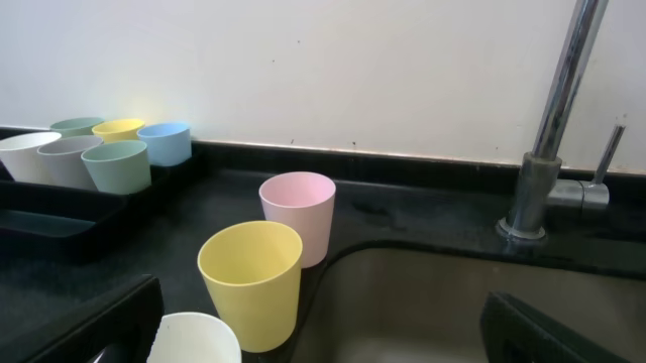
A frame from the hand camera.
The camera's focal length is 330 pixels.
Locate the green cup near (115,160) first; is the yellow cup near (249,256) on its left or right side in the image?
Right.
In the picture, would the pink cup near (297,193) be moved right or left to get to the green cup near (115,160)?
Left.
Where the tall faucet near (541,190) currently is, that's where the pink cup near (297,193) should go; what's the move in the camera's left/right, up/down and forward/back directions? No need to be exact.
266 mm right, then 3 mm up, then 2 mm back.
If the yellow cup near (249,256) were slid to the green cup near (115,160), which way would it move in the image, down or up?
Up.
